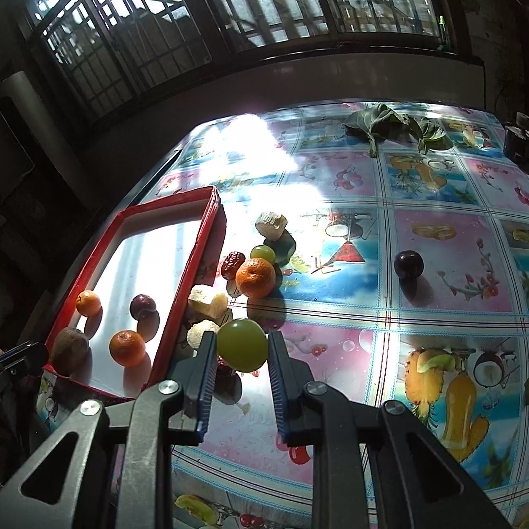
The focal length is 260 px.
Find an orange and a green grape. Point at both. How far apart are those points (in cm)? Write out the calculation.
Orange: pixel (256, 277), depth ≈ 22.2 cm
Green grape: pixel (242, 339), depth ≈ 11.5 cm
Offset in the image plane ≈ 3.0 cm
Depth offset = 22.2 − 11.5 = 10.7 cm
Straight-line distance = √(offset in the image plane² + depth offset²) = √(3.0² + 10.7²) = 11.1 cm
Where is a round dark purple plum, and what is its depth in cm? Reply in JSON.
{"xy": [408, 265], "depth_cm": 18.5}
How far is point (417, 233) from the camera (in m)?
0.221
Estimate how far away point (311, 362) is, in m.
0.187
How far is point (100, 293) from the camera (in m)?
0.336
